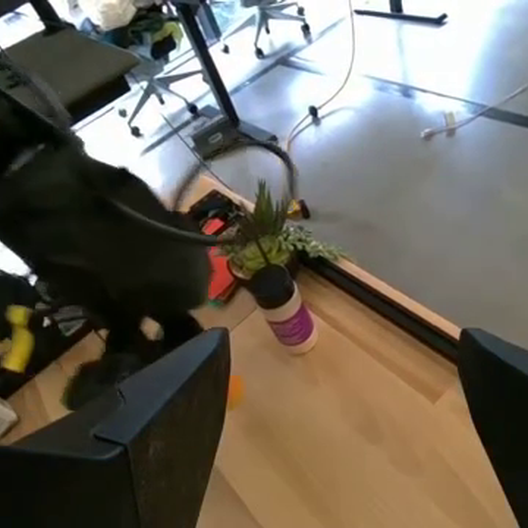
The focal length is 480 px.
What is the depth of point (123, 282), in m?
0.31
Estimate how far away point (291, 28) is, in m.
3.54
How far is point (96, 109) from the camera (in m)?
0.97
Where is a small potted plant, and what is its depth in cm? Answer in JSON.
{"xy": [269, 236], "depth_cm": 65.8}
